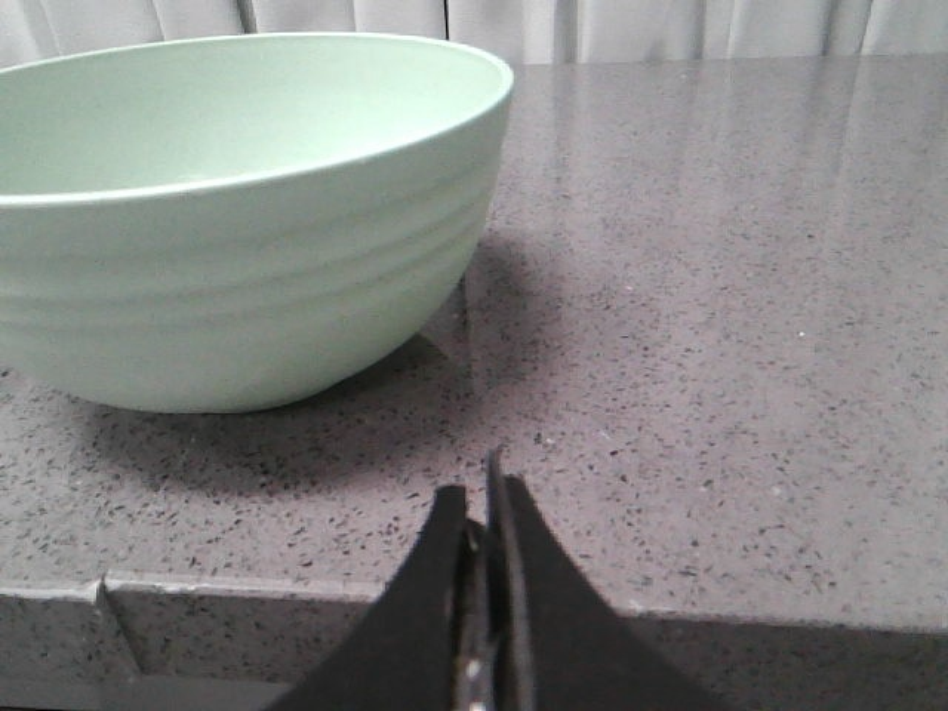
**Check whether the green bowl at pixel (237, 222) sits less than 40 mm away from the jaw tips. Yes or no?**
No

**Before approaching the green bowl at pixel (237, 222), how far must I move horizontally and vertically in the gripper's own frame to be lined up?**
Left by 55 mm and up by 38 mm

